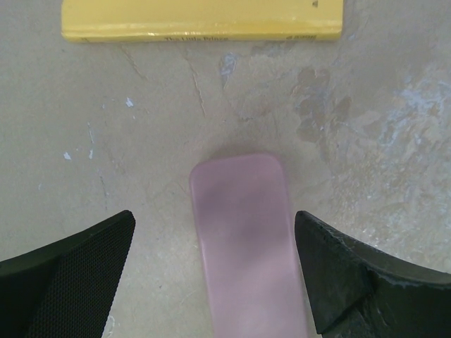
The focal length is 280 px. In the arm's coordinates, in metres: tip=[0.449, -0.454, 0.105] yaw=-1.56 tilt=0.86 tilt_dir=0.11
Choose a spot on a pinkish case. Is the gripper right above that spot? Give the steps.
Pinkish case: at (243, 221)
Spot straight below the gripper: (223, 208)
Offset right in the picture ≈ 0.014 m
Offset up in the picture ≈ -0.009 m
Picture right, in the arm's axes = (cos(yaw), sin(yaw)) = (cos(-1.56), sin(-1.56)) = (0.011, -1.000)
Picture up, in the arm's axes = (-sin(yaw), cos(yaw)) = (1.000, 0.011)
Move = offset right × picture right + offset up × picture up = 0.014 × (0.011, -1.000) + (-0.009) × (1.000, 0.011) = (-0.009, -0.014) m
Goal = tip + move = (0.449, -0.454) + (-0.009, -0.014) = (0.440, -0.468) m
Length of the move = √((-0.009)² + (-0.014)²) = 0.017 m
Lined up (within 0.02 m)? 0.017 < 0.02, so yes
